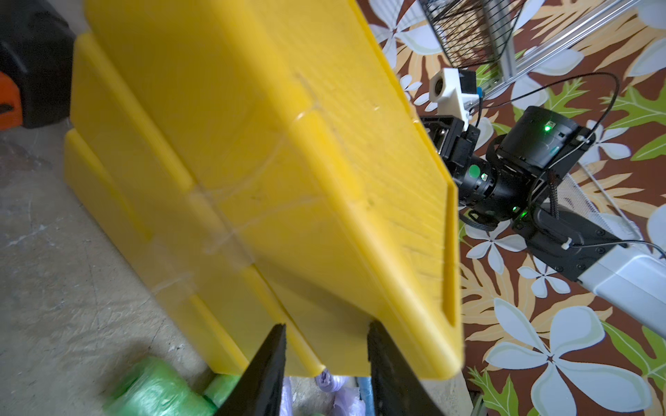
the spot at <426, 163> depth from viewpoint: 190 mm
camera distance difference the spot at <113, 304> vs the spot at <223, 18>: 119 mm
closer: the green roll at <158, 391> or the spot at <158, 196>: The spot at <158, 196>
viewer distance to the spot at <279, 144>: 76 mm
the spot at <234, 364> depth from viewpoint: 179 mm
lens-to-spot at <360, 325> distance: 99 mm
